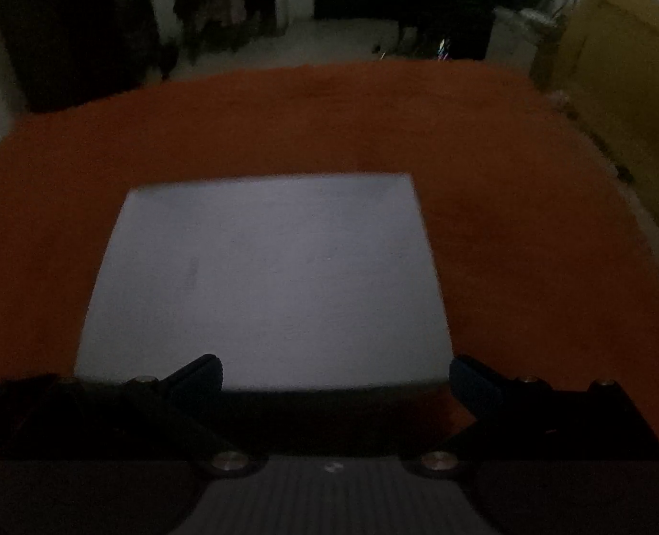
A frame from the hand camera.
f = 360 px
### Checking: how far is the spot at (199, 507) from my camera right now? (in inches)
1.7 in

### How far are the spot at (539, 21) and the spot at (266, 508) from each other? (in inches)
56.8 in

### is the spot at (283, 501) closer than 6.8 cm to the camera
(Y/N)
Y

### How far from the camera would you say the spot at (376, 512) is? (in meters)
0.043 m

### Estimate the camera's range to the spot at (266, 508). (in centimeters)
4.4 cm

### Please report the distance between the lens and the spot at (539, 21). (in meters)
0.863 m

